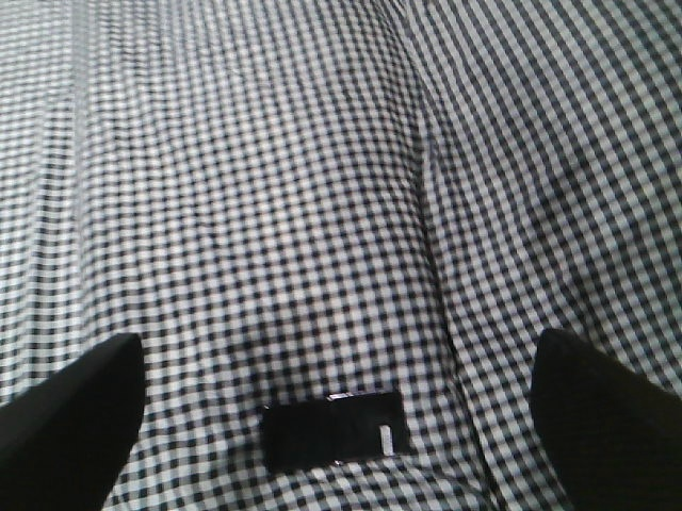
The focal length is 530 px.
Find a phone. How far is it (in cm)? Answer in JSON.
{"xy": [336, 429], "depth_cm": 57.9}
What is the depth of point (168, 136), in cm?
75.5
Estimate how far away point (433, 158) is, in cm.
76.0
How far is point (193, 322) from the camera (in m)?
0.623
